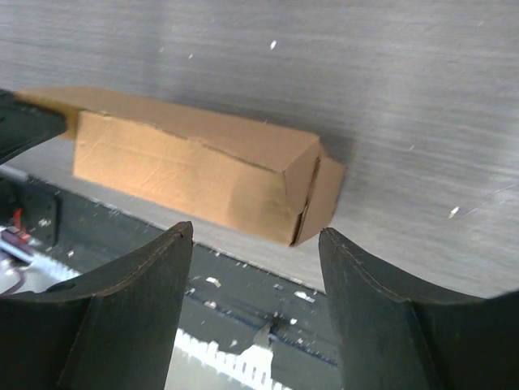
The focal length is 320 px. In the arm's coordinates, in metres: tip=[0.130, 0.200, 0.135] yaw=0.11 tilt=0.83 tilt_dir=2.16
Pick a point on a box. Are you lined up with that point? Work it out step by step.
Box: pixel (260, 179)
Spot straight below the gripper: (273, 222)
Gap right in the image: about -0.004 m
Gap up in the image: about 0.024 m
Image right, in the arm's axes = (cos(yaw), sin(yaw)) = (cos(0.11), sin(0.11)) = (0.994, 0.110)
Image up, in the arm's axes = (-sin(yaw), cos(yaw)) = (-0.110, 0.994)
Move = gap right * image right + gap up * image up = -0.004 * (0.994, 0.110) + 0.024 * (-0.110, 0.994) = (-0.007, 0.023) m
Target = tip + move = (0.130, 0.200) + (-0.007, 0.023) = (0.123, 0.223) m
Distance to move = sqrt((-0.007)^2 + 0.023^2) = 0.024 m
Lined up (within 0.02 m)? 0.024 >= 0.02, so no
